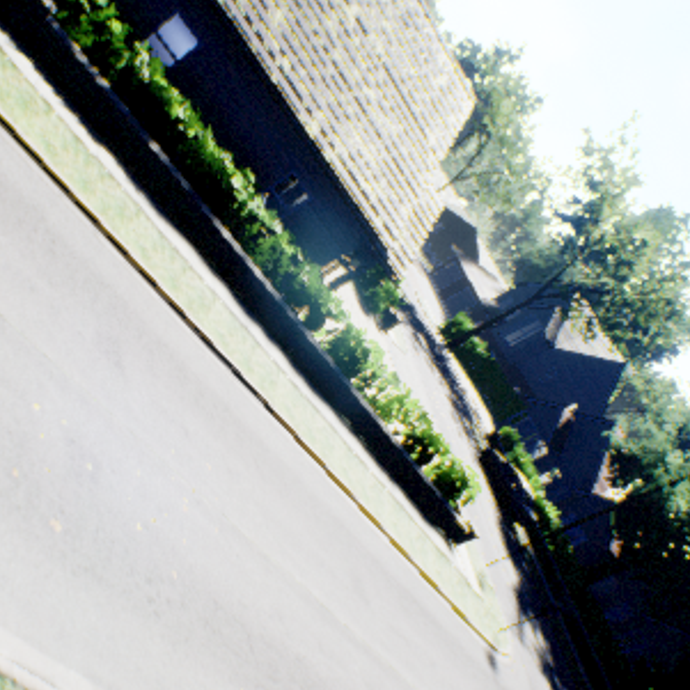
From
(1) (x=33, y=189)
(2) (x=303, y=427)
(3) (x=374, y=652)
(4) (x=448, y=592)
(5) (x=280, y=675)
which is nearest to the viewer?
(5) (x=280, y=675)

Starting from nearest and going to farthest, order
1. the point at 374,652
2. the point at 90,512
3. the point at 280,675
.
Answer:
the point at 90,512
the point at 280,675
the point at 374,652

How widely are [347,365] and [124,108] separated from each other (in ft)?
30.7

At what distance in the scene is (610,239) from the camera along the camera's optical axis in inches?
2237

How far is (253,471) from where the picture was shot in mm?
14018

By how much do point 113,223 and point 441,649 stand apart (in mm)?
13123

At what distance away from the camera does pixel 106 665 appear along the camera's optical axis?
7757mm

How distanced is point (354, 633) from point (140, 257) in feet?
27.9

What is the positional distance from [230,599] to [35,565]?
3948 millimetres

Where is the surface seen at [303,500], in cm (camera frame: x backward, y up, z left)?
(-1559, -335, 96)

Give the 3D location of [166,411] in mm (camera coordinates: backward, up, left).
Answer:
(-12052, -1136, 3064)

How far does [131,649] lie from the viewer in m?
8.27

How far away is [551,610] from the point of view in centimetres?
2430

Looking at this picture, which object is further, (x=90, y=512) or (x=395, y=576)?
(x=395, y=576)

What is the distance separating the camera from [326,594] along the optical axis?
14.1 meters

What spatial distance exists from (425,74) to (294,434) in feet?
41.1

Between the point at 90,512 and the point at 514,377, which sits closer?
the point at 90,512

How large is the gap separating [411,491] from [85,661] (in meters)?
17.0

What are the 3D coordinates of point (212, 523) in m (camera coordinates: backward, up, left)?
(-11.51, -2.89, 2.18)

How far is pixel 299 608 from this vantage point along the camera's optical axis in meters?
12.8

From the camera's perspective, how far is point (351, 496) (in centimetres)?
1849

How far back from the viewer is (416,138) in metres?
22.9

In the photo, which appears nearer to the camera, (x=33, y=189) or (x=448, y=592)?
(x=33, y=189)
